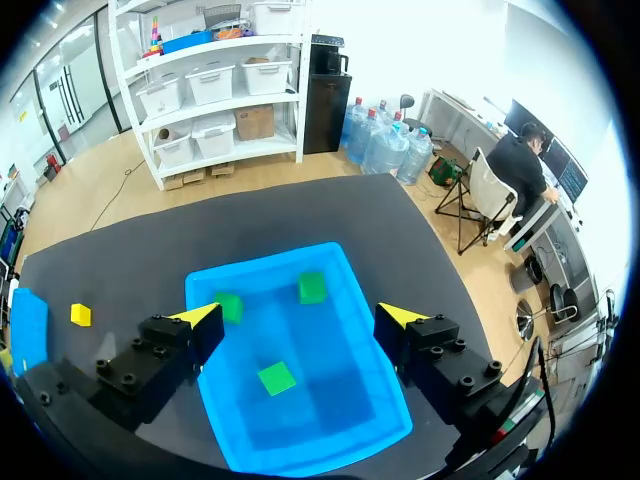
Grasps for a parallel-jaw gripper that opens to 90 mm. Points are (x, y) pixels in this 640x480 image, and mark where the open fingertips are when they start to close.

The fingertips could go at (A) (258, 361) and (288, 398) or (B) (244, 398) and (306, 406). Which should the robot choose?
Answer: A

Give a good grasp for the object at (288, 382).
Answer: [[257, 386], [298, 368]]

